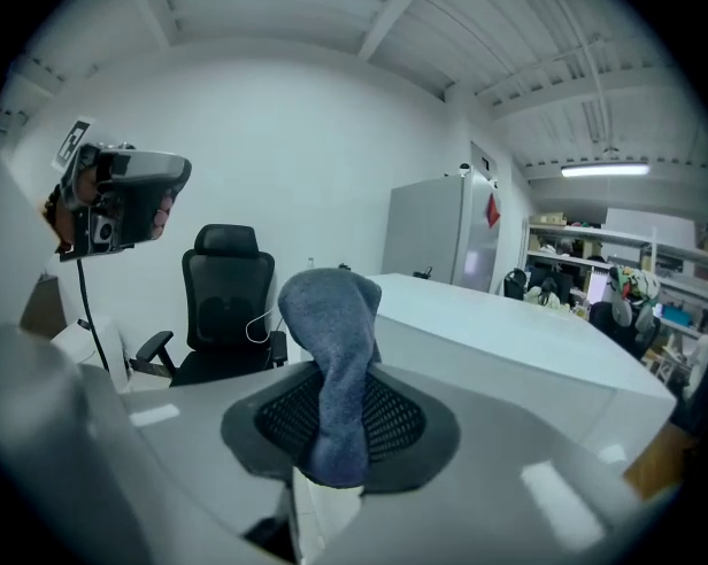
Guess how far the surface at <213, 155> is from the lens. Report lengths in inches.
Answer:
28.0 in
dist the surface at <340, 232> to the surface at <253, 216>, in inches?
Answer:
22.0 in
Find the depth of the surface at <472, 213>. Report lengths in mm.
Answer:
656 mm
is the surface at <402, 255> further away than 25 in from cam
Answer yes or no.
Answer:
yes
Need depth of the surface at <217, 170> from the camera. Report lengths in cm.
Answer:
75.1 cm
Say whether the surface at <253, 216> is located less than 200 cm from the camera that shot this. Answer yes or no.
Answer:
yes
